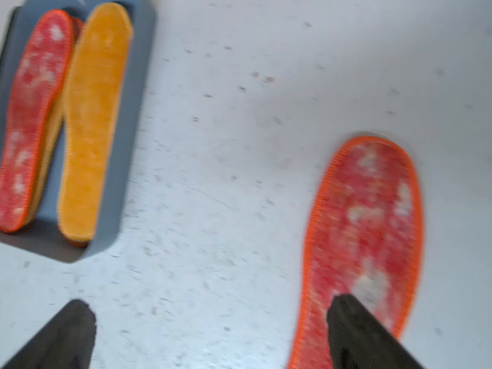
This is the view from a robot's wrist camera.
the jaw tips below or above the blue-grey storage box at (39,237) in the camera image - Below
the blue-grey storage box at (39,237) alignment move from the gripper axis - Left by 185 mm, down by 148 mm
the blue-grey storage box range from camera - 336 mm
